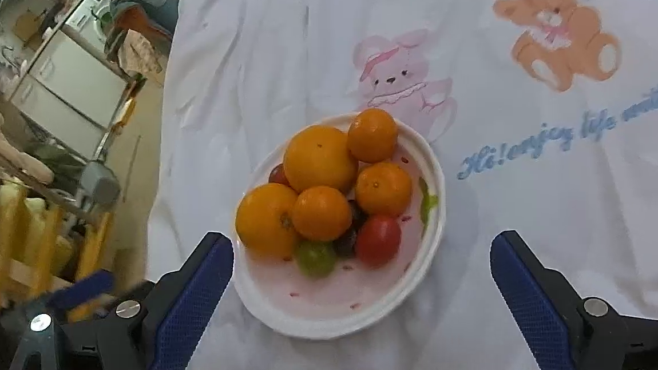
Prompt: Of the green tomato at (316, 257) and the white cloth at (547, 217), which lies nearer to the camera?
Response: the white cloth

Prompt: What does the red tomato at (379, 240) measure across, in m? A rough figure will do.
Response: 0.03 meters

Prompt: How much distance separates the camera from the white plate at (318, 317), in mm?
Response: 235 millimeters

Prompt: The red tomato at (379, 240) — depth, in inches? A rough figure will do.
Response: 10 inches

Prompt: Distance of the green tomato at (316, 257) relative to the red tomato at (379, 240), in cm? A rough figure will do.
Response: 5 centimeters

